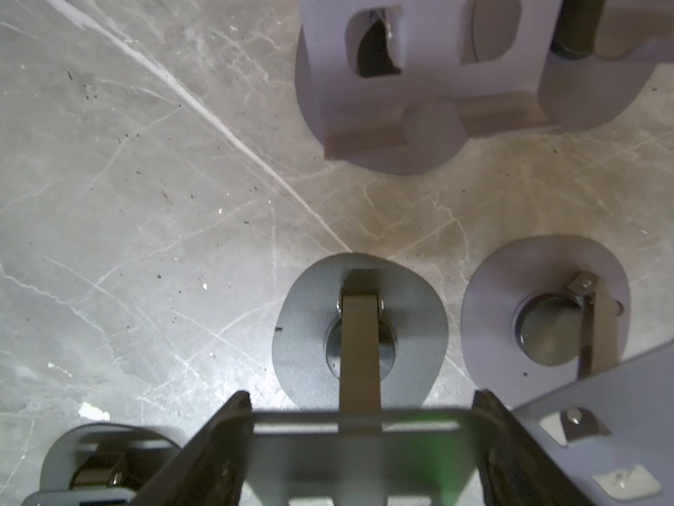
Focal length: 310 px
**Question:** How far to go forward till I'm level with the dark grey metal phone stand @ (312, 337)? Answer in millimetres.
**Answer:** ~51 millimetres

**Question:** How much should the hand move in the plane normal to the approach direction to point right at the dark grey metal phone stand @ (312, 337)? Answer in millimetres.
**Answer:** left: 23 millimetres; down: 23 millimetres

